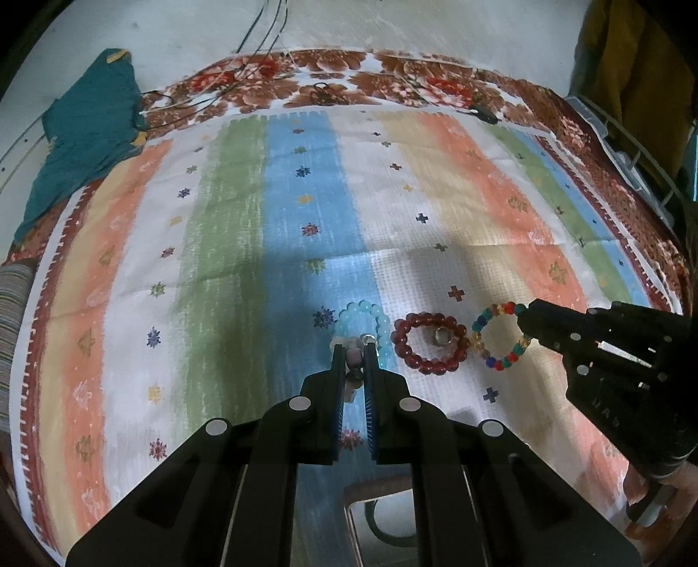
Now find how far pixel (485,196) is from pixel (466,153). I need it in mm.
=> About 130 millimetres.
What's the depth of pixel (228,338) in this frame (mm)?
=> About 235 millimetres.
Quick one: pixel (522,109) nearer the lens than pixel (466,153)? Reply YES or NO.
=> NO.
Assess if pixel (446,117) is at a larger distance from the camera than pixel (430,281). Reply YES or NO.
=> YES.
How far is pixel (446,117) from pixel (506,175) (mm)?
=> About 219 millimetres.
